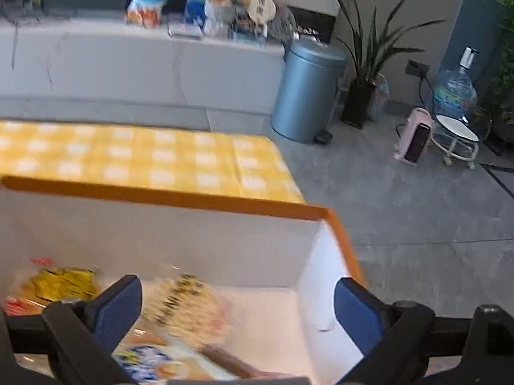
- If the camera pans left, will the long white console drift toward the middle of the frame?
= yes
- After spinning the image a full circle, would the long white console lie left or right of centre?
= left
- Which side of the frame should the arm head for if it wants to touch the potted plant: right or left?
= right
